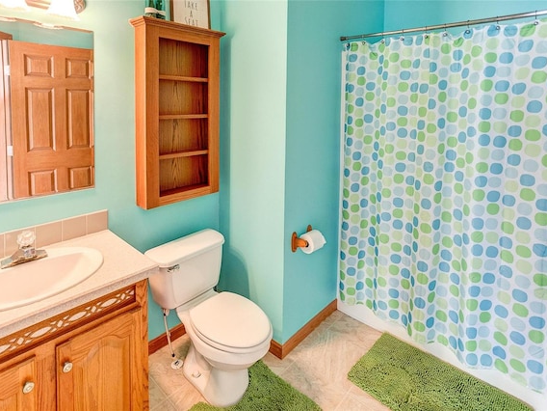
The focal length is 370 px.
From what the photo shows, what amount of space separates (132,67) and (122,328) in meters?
1.22

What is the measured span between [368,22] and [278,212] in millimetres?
1445

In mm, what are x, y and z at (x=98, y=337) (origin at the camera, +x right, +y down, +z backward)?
(-659, 496, -1401)

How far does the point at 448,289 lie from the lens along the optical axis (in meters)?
2.02

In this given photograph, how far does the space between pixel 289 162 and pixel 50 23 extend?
1.24 m

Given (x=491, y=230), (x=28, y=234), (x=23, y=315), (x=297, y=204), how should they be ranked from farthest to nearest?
(x=297, y=204) → (x=491, y=230) → (x=28, y=234) → (x=23, y=315)

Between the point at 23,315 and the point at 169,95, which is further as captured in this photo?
the point at 169,95

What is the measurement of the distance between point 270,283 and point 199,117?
1.04 metres

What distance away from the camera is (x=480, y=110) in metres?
1.78

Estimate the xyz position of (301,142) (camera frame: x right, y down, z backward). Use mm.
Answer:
(160, -356, -2096)

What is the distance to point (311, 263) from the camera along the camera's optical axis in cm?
235

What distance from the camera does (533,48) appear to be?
1606 mm

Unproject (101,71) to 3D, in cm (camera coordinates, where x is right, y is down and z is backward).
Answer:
(-80, -62, -173)

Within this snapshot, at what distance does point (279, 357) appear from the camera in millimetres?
2219

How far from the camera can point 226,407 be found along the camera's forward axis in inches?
73.4

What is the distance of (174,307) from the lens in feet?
6.46

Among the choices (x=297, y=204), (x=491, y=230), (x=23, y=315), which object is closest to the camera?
(x=23, y=315)

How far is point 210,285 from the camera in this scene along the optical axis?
2141mm

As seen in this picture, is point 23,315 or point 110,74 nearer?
point 23,315

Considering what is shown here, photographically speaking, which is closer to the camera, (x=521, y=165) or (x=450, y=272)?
(x=521, y=165)

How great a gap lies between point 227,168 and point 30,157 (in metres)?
1.05

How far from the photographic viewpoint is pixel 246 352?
5.59 feet

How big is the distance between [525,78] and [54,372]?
2225mm
